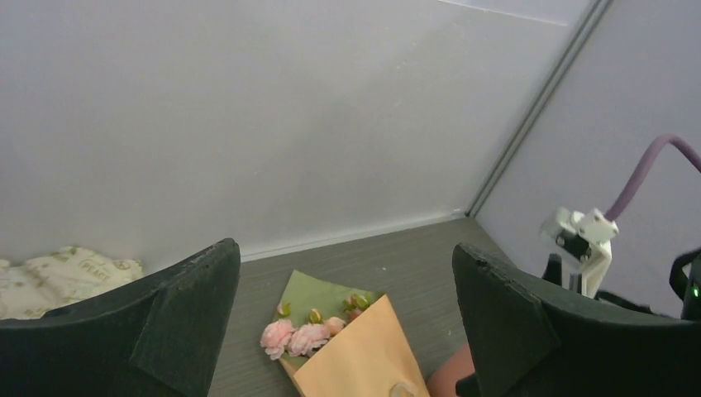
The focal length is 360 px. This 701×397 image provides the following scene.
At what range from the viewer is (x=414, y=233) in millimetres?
1024

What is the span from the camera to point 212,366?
120 millimetres

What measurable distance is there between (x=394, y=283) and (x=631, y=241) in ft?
1.728

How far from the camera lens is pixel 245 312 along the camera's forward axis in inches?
28.52

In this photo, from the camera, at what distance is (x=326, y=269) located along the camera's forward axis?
0.857 metres

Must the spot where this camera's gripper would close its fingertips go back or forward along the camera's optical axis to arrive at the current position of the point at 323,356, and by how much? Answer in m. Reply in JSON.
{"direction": "forward", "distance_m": 0.427}

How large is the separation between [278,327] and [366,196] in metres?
0.387

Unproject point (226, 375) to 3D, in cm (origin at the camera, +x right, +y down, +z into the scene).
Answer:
(-21.8, 30.9, 62.7)

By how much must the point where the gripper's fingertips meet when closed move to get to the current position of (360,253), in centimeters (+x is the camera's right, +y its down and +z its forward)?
(2.9, 11.7, 77.0)

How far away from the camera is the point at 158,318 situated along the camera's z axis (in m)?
0.085

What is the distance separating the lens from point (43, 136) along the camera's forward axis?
495 millimetres

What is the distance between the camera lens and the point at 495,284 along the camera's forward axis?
0.334 feet

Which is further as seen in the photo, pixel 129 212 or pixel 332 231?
pixel 332 231

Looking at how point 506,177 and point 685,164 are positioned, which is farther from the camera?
point 506,177

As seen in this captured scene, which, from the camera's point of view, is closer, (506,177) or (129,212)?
(129,212)

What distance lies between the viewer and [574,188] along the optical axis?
86.5 centimetres

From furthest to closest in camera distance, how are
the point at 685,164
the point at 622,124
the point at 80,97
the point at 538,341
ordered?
the point at 622,124, the point at 685,164, the point at 80,97, the point at 538,341

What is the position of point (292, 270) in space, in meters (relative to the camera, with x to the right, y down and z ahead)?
(-0.135, 0.162, 0.829)

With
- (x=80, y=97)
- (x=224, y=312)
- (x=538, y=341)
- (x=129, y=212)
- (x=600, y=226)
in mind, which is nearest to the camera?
(x=538, y=341)

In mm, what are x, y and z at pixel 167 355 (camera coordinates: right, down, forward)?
(-46, 39, 90)

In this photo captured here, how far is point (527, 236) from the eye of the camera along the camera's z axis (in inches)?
39.02

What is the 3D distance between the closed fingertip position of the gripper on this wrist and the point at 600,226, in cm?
22.3

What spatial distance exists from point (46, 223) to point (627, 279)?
3.749 feet

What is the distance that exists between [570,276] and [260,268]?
0.651 metres

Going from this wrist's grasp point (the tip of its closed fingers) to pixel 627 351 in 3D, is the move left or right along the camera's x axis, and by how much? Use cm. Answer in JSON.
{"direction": "right", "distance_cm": 4.5}

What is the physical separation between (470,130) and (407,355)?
558mm

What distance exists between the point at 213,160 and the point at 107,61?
8.50 inches
